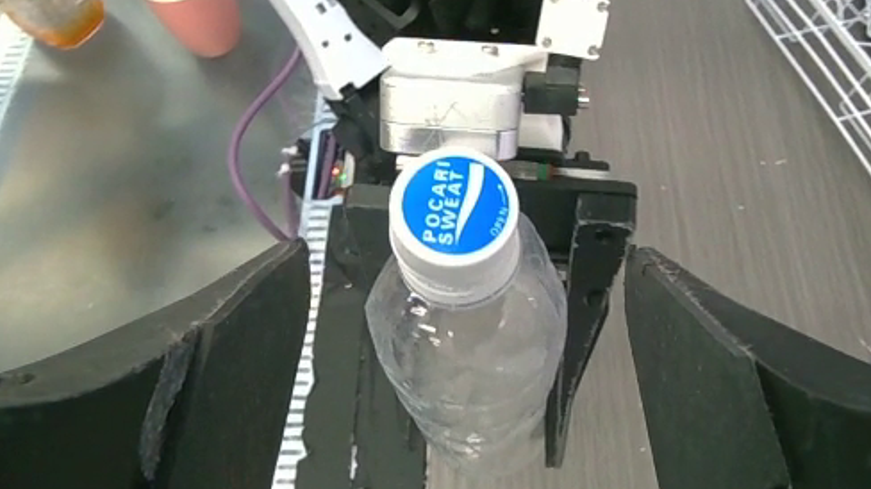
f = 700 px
### What would you say the width of the blue label at 457,198 is? I need it in centimetres.
around 2.4 centimetres

### Now find how far the blue label at 457,198 is from the labelled bottle at 464,307. I need it in centimetres.
around 3.4 centimetres

